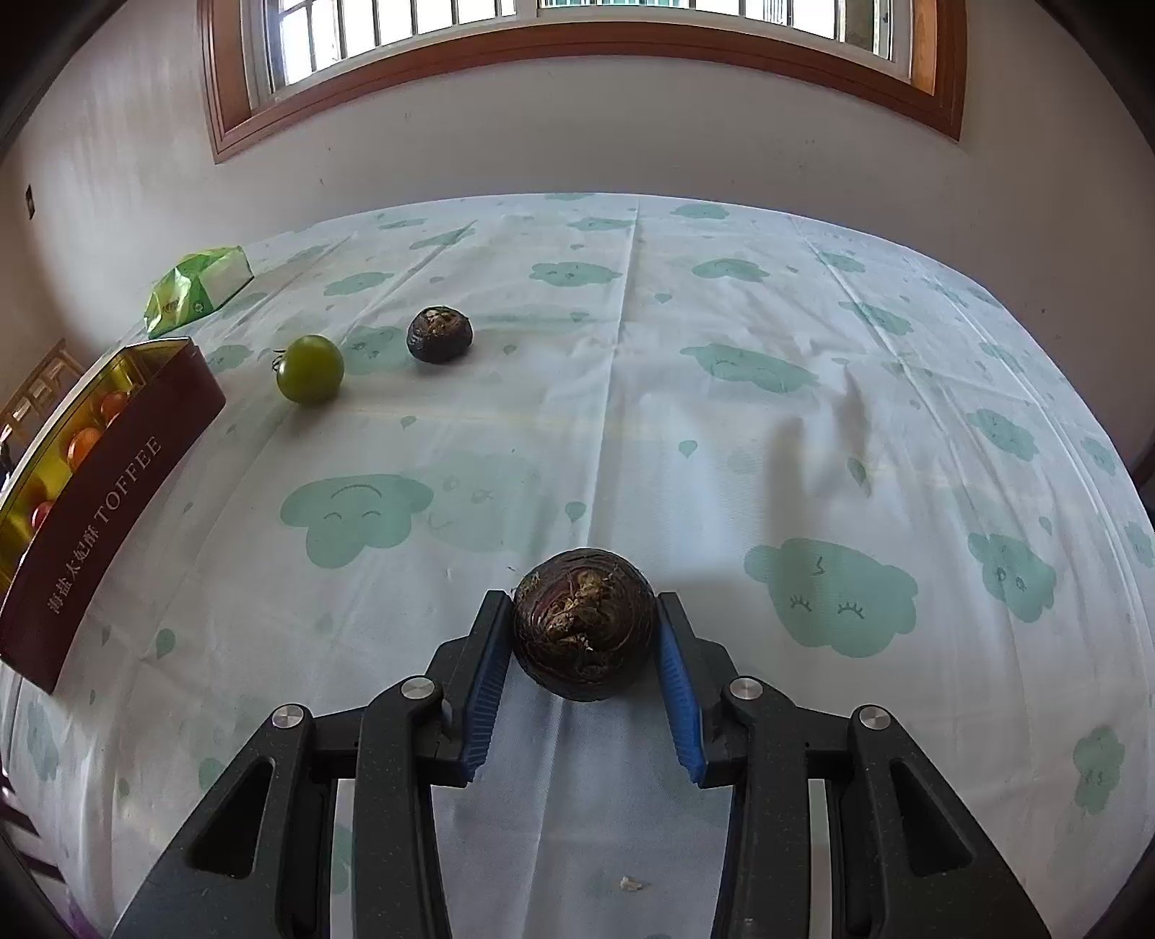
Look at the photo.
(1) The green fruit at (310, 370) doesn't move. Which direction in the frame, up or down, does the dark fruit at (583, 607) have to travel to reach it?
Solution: up
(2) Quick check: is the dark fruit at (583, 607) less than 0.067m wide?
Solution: yes
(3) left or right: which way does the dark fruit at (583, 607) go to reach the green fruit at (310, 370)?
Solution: left
